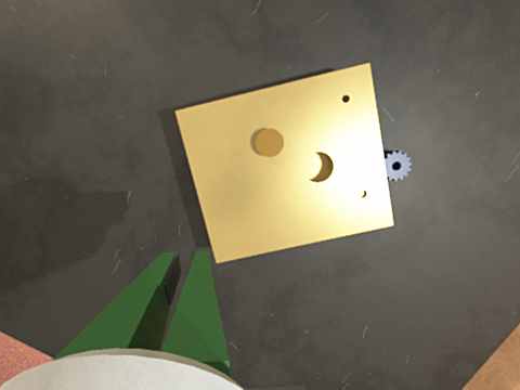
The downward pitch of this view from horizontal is 80°.
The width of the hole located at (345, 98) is 0.7 cm.
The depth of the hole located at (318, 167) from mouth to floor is 1.6 cm.
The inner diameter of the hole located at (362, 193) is 0.8 cm.
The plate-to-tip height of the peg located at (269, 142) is 0.8 cm.
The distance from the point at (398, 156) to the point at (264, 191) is 14.0 cm.
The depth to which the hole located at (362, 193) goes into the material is 0.5 cm.
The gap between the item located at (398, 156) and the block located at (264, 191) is 1.0 cm.
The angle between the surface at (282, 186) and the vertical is 90°.
